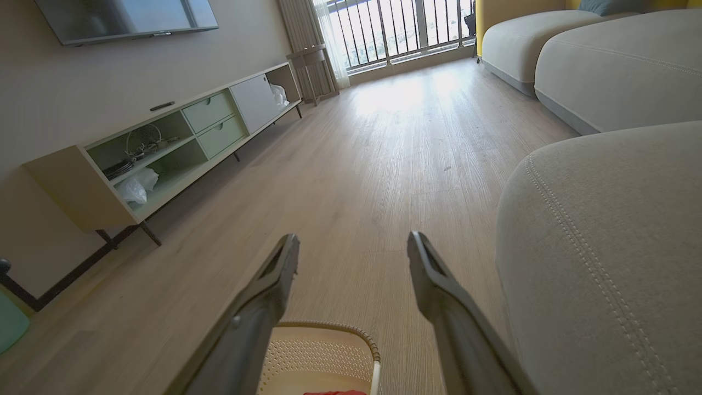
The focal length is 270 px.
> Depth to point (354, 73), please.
~3.26 meters.
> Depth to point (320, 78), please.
~3.02 meters.
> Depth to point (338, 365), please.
~0.44 meters.
